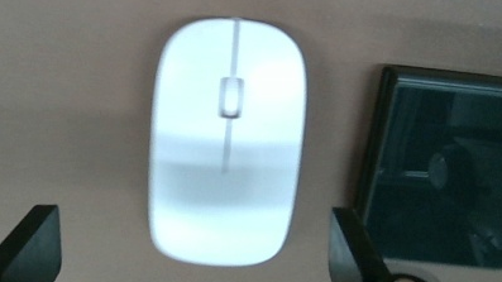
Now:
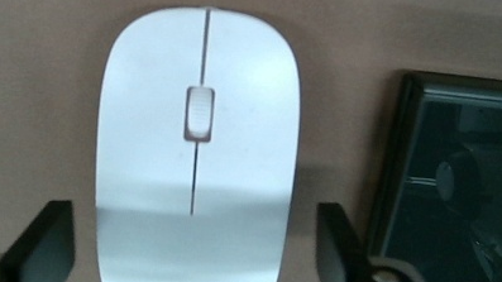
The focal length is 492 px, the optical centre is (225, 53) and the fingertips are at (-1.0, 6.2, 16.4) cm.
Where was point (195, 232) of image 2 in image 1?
[226, 186]
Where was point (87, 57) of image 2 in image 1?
[140, 56]
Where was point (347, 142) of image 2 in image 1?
[340, 120]
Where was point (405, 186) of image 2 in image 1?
[383, 155]
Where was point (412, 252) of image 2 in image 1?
[390, 207]
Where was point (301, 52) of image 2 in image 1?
[306, 52]
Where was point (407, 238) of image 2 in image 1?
[385, 200]
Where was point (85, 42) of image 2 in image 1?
[138, 45]
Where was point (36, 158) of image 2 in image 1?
[97, 135]
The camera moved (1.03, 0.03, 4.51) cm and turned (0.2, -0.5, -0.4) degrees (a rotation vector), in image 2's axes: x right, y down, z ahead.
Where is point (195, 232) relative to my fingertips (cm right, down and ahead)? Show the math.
Same point in image 1: (226, 186)
Lens distortion: small
Corrected for the turn = (226, 186) rotated by (-0.2, 0.5, 0.4) degrees = (229, 188)
Disparity in y = 188 - 232 = -44 px
Pixels from centre = 188 - 53 = 135 px
Depth = (focal length * move down - pixels from centre * move ahead) / disparity = (492 * 0.03 - 135 * 4.51) / (-44) = (14.76 - 608.85) / (-44) = -594.09 / (-44) = 13.5 cm
Right of the camera = (x - centre x) * depth / focal length = (195 - 225) * 13.5 / 492 = -0.8 cm
Down from the camera = (y - centre y) * depth / focal length = (232 - 53) * 13.5 / 492 = 4.9 cm
Offset = (right, down, depth) - fingertips = (-0.8, 4.9, 13.5) - (-1.0, 6.2, 16.4) = (0.2, -1.3, -2.9) cm
Between the fingers? maybe
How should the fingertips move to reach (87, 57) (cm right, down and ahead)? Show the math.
Same point in image 1: (140, 56)
Lens distortion: small
Corrected for the turn = (140, 56) rotated by (-0.2, 0.5, 0.4) degrees = (144, 57)
Disparity in x = 144 - 87 = 57 px
Pixels from centre = 144 - 225 = -81 px
Depth = (focal length * move right - pixels from centre * move ahead) / disparity = (492 * 1.03 - (-81) * 4.51) / 57 = (506.76 - (-365.31)) / 57 = 872.07 / 57 = 15.3 cm
Right of the camera = (x - centre x) * depth / focal length = (87 - 225) * 15.3 / 492 = -4.3 cm
Down from the camera = (y - centre y) * depth / focal length = (57 - 53) * 15.3 / 492 = 0.1 cm
Offset = (right, down, depth) - fingertips = (-4.3, 0.1, 15.3) - (-1.0, 6.2, 16.4) = (-3.3, -6.1, -1.1) cm
Between the fingers? no
